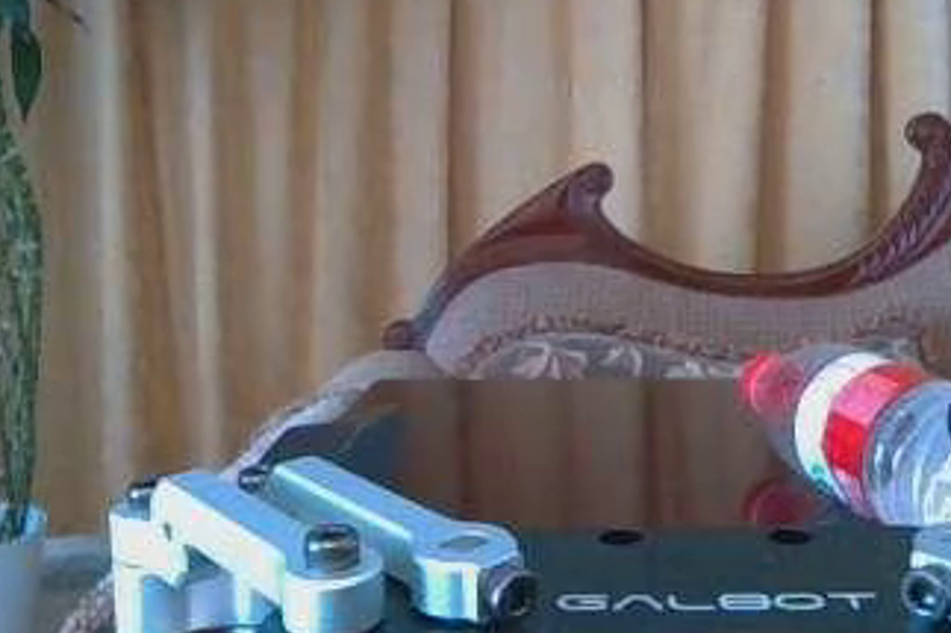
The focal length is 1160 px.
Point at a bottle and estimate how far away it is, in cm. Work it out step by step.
Location: (875, 431)
Edges: (839, 504), (902, 361)
Apparent size = √((902 − 839)² + (504 − 361)²) = 156 px
Real size ≈ 6.3 cm
Depth = focal length × real size ÷ apparent size = 1160 × 6.3 ÷ 156 = 46.8 cm
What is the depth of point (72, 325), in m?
2.342
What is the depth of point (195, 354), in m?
2.341
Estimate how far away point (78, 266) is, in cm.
234.2
